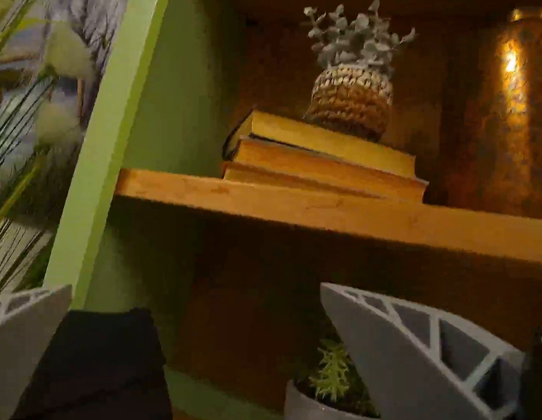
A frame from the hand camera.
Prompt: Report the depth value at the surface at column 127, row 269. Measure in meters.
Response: 0.444

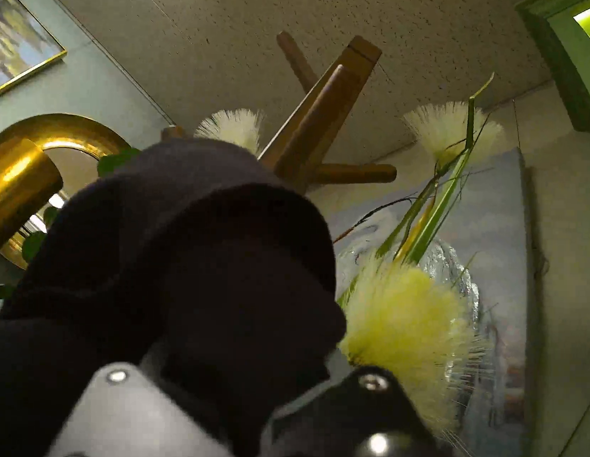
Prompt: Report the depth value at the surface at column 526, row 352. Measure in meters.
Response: 0.517

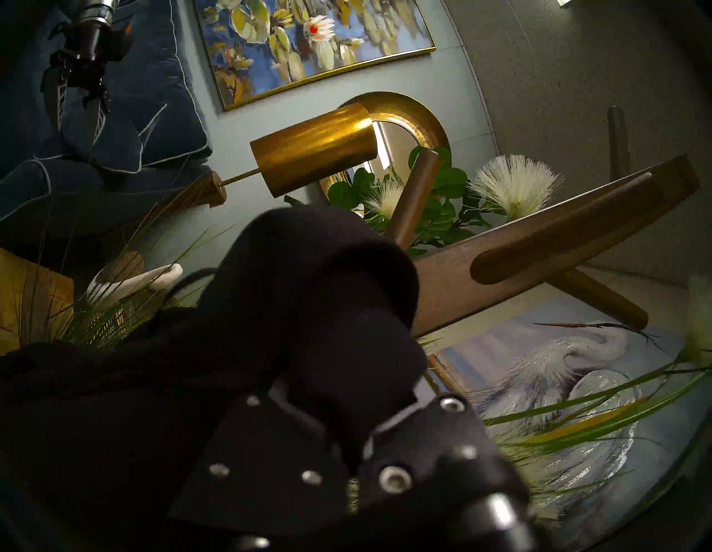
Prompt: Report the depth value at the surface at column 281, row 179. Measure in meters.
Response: 0.920

